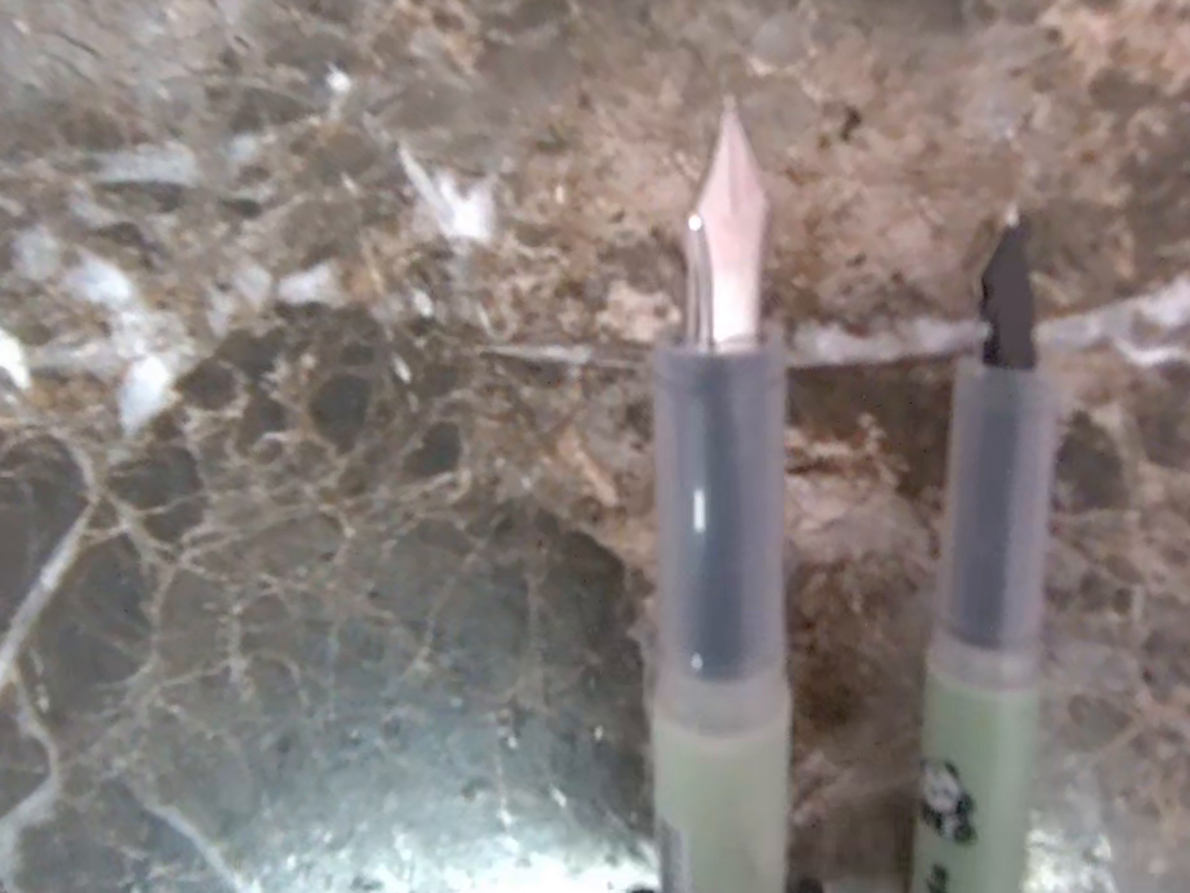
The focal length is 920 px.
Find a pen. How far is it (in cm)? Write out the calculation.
Position in the image: (978, 727)
Edges: (925, 684), (1038, 694)
Apparent size = sqrt((1038 - 925)**2 + (694 - 684)**2) = 113 px
Real size ~ 1.1 cm
Distance = focal length * real size / apparent size = 920 * 1.1 / 113 = 9.0 cm
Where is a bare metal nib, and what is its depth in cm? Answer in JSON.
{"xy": [732, 176], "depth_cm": 9.8}
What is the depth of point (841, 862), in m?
0.107
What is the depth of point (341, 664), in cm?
11.1
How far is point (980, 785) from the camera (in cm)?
9.4
